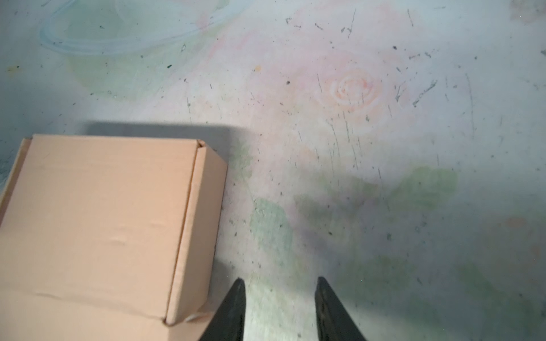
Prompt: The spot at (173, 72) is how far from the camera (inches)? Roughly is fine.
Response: Approximately 8 in.

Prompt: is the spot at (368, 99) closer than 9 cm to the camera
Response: No.

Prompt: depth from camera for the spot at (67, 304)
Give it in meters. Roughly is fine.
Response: Approximately 0.12 m.

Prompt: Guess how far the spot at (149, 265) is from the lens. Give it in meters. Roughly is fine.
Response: Approximately 0.12 m.

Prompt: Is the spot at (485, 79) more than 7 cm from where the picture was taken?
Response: Yes.

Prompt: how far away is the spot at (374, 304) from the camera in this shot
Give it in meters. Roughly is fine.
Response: Approximately 0.13 m.

